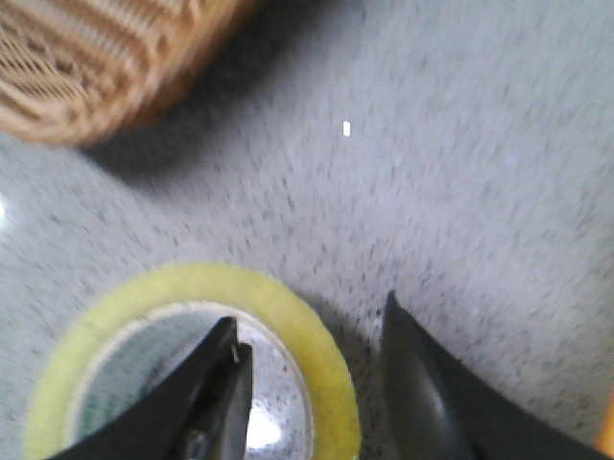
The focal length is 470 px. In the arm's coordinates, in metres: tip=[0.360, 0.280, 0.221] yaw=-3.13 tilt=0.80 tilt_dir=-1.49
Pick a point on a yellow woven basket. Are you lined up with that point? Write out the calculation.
Yellow woven basket: at (90, 67)
Spot straight below the gripper: (325, 372)
Error right in the image ≈ -0.117 m
Error up in the image ≈ 0.157 m
Image right, in the arm's axes = (cos(yaw), sin(yaw)) = (cos(-3.13), sin(-3.13)) = (-1.000, -0.012)
Image up, in the arm's axes = (-sin(yaw), cos(yaw)) = (0.012, -1.000)
Move = error right * image right + error up * image up = -0.117 * (-1.000, -0.012) + 0.157 * (0.012, -1.000) = (0.119, -0.156) m
New position = tip + move = (0.360, 0.280) + (0.119, -0.156) = (0.479, 0.124) m
Distance to move = sqrt(0.119^2 + (-0.156)^2) = 0.196 m
Lined up (within 0.02 m)? 0.196 >= 0.02, so no
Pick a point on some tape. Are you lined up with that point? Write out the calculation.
Tape: at (141, 330)
Spot straight below the gripper: (325, 372)
Error right in the image ≈ -0.064 m
Error up in the image ≈ 0.016 m
Image right, in the arm's axes = (cos(yaw), sin(yaw)) = (cos(-3.13), sin(-3.13)) = (-1.000, -0.012)
Image up, in the arm's axes = (-sin(yaw), cos(yaw)) = (0.012, -1.000)
Move = error right * image right + error up * image up = -0.064 * (-1.000, -0.012) + 0.016 * (0.012, -1.000) = (0.064, -0.015) m
New position = tip + move = (0.360, 0.280) + (0.064, -0.015) = (0.424, 0.265) m
Distance to move = sqrt(0.064^2 + (-0.015)^2) = 0.066 m
Lined up (within 0.02 m)? 0.066 >= 0.02, so no
